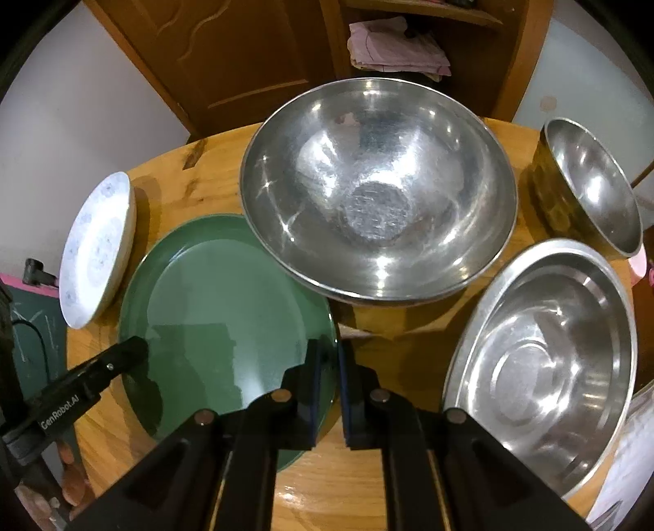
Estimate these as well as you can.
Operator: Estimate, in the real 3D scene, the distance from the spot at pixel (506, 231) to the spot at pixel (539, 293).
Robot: That's roughly 6.0 cm.
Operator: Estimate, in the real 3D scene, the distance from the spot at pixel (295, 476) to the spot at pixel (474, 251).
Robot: That's roughly 16.6 cm.
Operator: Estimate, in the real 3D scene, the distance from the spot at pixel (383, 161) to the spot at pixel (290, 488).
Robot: That's roughly 21.3 cm.
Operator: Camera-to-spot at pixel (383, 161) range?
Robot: Close to 12.5 cm.
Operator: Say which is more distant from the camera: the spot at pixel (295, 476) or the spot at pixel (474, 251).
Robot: Farther: the spot at pixel (295, 476)
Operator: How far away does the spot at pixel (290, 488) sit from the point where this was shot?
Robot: About 12.4 cm from the camera.
